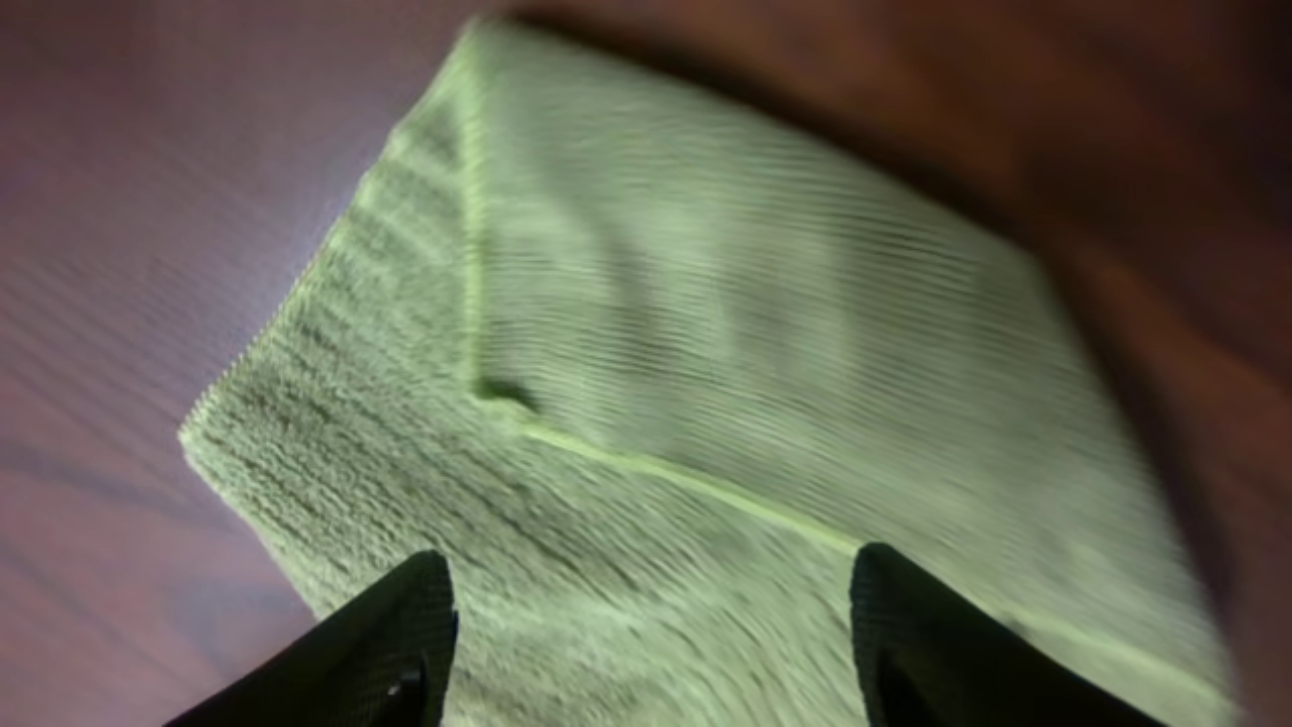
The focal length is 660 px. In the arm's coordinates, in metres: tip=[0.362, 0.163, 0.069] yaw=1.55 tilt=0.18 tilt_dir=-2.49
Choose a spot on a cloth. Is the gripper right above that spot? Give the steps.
Cloth: pixel (649, 364)
Where the gripper would land: (675, 408)
Gap right in the picture ≈ -0.007 m
Gap up in the picture ≈ 0.012 m
Picture right, in the arm's axes = (cos(yaw), sin(yaw)) = (cos(1.55), sin(1.55)) = (0.021, 1.000)
Picture up, in the arm's axes = (-sin(yaw), cos(yaw)) = (-1.000, 0.021)
Move = gap right * picture right + gap up * picture up = -0.007 * (0.021, 1.000) + 0.012 * (-1.000, 0.021) = (-0.012, -0.007) m
Goal = tip + move = (0.362, 0.163) + (-0.012, -0.007) = (0.350, 0.156) m
Distance to move = sqrt((-0.012)^2 + (-0.007)^2) = 0.014 m
Lined up (within 0.02 m)? 0.014 < 0.02, so yes
